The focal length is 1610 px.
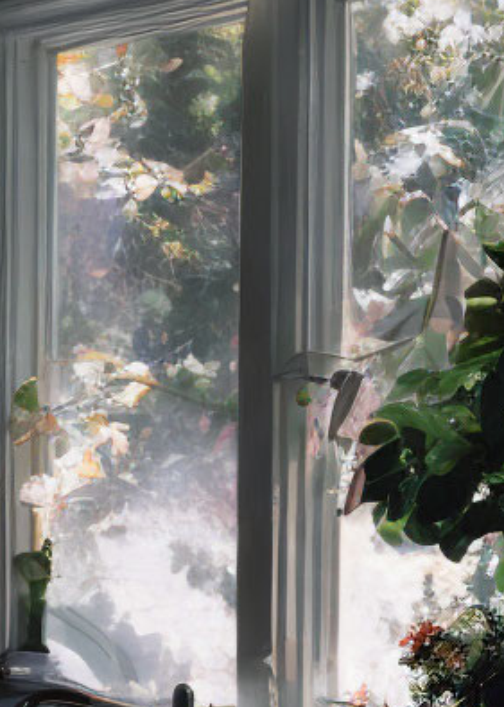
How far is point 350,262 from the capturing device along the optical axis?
198 cm

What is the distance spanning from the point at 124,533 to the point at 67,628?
18 cm

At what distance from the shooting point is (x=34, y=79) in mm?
2410

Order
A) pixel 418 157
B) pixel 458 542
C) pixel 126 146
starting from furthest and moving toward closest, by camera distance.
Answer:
pixel 126 146, pixel 418 157, pixel 458 542

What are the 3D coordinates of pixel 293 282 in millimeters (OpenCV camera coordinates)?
(52, -88, 2030)

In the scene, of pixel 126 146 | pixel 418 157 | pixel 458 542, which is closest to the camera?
pixel 458 542

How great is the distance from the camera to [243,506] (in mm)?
2061

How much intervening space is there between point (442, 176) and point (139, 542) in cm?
69

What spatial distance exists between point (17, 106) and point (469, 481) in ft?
3.61

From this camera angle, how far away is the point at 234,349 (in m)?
2.13

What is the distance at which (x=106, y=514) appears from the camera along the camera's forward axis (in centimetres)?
227

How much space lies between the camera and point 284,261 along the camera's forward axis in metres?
2.04

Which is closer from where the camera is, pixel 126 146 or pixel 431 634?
pixel 431 634

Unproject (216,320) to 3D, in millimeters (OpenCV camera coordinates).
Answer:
(-48, -44, 2155)

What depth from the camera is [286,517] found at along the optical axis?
202cm

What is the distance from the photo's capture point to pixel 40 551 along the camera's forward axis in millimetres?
2315

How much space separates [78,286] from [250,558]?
1.75 feet

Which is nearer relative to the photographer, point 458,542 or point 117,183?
point 458,542

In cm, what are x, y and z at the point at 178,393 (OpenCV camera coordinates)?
(-10, 6, 218)

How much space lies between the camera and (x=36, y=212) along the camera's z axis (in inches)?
94.8

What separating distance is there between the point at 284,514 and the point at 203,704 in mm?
302

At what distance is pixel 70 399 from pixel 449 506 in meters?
0.86

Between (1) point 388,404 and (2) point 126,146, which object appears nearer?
(1) point 388,404
